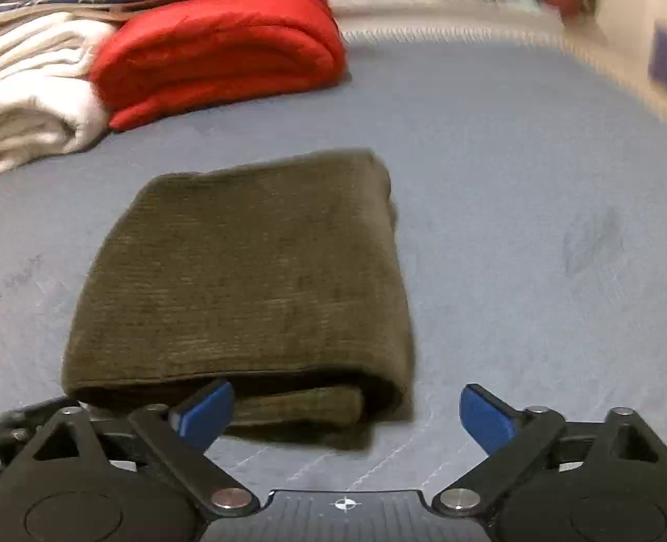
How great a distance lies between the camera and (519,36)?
1049mm

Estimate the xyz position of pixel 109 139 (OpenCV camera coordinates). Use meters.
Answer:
(-0.549, -0.332, 0.797)

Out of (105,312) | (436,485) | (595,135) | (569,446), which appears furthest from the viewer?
(595,135)

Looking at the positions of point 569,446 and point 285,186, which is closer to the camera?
point 569,446

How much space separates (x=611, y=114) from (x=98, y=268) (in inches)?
35.52

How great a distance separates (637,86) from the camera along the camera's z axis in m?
0.736

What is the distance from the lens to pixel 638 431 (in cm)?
6.5

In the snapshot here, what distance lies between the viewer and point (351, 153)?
1.254 ft

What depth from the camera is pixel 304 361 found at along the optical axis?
0.227 meters

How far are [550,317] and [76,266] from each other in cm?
57.9

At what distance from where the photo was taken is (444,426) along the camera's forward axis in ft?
0.834

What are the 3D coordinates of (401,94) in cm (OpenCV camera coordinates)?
(12.7, -34.2, 68.4)

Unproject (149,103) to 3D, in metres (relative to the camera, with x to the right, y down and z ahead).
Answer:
(-0.424, -0.391, 0.759)

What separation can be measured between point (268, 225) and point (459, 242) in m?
0.194

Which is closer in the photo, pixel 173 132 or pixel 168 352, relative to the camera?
pixel 168 352

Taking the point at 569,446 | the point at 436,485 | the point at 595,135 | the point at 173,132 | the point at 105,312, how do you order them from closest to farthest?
1. the point at 569,446
2. the point at 436,485
3. the point at 105,312
4. the point at 595,135
5. the point at 173,132

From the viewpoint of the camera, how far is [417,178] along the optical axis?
47.4cm

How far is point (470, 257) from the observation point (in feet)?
1.207

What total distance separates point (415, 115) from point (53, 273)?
62.9cm

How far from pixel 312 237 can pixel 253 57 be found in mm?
580

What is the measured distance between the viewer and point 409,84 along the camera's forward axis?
0.727m

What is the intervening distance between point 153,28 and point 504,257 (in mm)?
788
